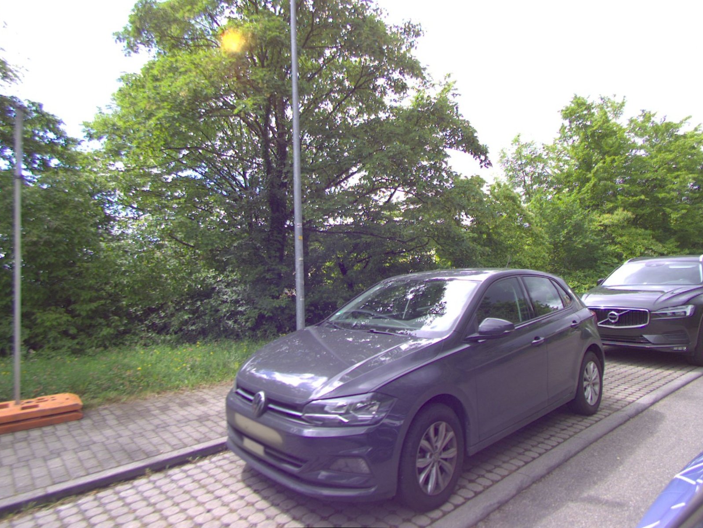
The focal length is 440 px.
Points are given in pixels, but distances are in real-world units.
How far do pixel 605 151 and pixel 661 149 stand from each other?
248cm

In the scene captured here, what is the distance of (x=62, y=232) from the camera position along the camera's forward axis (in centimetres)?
787

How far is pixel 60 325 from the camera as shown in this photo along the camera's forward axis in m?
7.97

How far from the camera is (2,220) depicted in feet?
25.0

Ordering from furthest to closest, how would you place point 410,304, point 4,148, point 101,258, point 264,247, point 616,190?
point 616,190, point 4,148, point 264,247, point 101,258, point 410,304

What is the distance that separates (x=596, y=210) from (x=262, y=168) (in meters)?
17.7

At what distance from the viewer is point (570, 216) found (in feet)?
61.4

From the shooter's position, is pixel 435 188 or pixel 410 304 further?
pixel 435 188

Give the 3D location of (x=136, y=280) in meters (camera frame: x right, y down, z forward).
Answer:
(-4.36, 0.31, 8.73)

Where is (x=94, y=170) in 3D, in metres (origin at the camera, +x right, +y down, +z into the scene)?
(-6.96, -2.44, 11.58)

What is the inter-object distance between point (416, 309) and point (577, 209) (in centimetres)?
1666

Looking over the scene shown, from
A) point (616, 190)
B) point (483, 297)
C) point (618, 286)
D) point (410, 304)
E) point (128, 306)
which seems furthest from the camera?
point (616, 190)

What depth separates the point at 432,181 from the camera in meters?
8.54

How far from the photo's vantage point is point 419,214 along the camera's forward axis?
1124 cm

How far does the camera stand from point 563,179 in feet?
73.9

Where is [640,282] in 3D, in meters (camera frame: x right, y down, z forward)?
(4.83, 0.30, 7.43)

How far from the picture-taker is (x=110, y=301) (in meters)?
9.41

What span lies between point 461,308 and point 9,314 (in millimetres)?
7996

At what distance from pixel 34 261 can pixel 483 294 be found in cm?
797

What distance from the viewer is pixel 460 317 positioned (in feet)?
17.5

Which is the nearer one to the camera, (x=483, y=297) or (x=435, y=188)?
(x=483, y=297)

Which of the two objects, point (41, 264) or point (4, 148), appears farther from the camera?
point (4, 148)

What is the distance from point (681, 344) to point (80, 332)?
33.7 ft
